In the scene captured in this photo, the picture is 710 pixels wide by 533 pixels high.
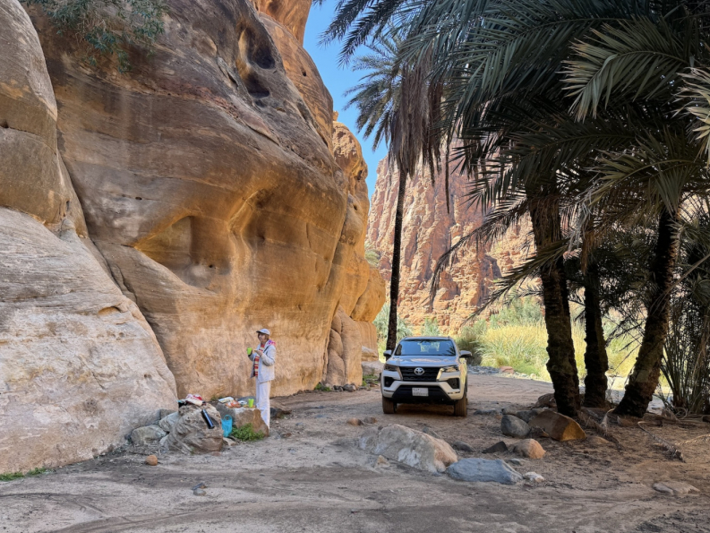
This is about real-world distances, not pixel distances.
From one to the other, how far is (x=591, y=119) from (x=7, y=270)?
7603 mm

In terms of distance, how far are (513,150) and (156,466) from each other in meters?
6.36

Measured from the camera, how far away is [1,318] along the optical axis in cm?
580

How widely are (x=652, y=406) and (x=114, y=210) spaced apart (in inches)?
566

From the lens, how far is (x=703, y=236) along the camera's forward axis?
925 centimetres

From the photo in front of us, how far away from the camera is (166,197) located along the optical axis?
31.9ft

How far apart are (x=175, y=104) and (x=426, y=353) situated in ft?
23.4

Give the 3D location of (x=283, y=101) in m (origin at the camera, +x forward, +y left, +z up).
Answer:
(13.95, 1.90, 4.36)

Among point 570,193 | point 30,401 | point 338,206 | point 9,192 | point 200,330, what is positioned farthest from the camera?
point 338,206

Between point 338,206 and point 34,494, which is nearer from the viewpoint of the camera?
point 34,494

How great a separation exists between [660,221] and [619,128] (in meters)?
3.61

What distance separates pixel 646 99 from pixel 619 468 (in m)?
4.80

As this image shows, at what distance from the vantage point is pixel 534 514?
478cm

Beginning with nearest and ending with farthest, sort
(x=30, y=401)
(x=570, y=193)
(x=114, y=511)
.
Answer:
(x=114, y=511) → (x=30, y=401) → (x=570, y=193)

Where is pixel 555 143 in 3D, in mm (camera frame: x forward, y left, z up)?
(7281, -2770, 1694)

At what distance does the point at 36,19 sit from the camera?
905 cm

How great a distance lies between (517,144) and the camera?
8.22 metres

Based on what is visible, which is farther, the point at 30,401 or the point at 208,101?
the point at 208,101

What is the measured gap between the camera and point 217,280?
1063 centimetres

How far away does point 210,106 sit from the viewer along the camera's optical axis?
10.3 meters

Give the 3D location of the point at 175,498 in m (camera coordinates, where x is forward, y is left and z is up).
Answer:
(4.78, 1.62, -2.10)

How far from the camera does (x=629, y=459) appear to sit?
7.43 meters

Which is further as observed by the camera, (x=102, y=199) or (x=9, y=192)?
(x=102, y=199)
